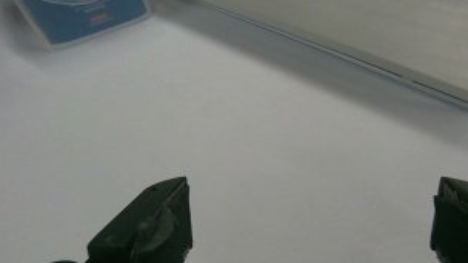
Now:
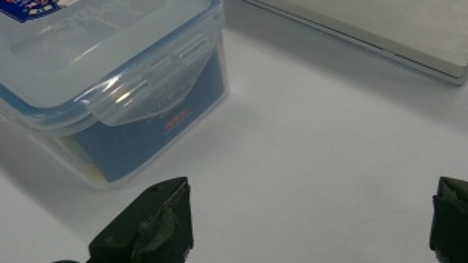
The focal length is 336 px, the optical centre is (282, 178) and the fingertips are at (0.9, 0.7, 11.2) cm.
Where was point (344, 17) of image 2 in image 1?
[361, 45]
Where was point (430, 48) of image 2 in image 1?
[446, 75]
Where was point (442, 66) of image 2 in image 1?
[458, 93]
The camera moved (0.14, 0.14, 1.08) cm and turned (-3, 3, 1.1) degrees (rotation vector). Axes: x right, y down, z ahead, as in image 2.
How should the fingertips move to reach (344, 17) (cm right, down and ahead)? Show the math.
Same point in image 1: (361, 45)
Lens distortion: small
Without the rotation = (361, 45) rotated by (3, -3, -1.1) degrees = (341, 24)
Disparity in y = 24 - 17 = 7 px, too small to triangulate
Depth: about 26.5 cm
Right of the camera = (x - centre x) * depth / focal length = (344 - 282) * 26.5 / 336 = 4.9 cm
Down from the camera = (y - centre y) * depth / focal length = (17 - 178) * 26.5 / 336 = -12.7 cm
Offset = (right, down, depth) - fingertips = (4.9, -12.7, 26.5) - (0.9, 0.7, 11.2) = (4.0, -13.4, 15.3) cm
Between the fingers? no
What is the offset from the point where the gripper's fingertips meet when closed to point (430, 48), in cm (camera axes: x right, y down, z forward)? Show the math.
Same point in image 1: (446, 75)
Lens distortion: small
Without the rotation = (446, 75) rotated by (3, -3, -1.1) degrees = (425, 55)
Disparity in y = 55 - 48 = 7 px, too small to triangulate
Depth: about 24.3 cm
Right of the camera = (x - centre x) * depth / focal length = (430 - 282) * 24.3 / 336 = 10.7 cm
Down from the camera = (y - centre y) * depth / focal length = (48 - 178) * 24.3 / 336 = -9.4 cm
Offset = (right, down, depth) - fingertips = (10.7, -9.4, 24.3) - (0.9, 0.7, 11.2) = (9.8, -10.1, 13.1) cm
Between the fingers? no
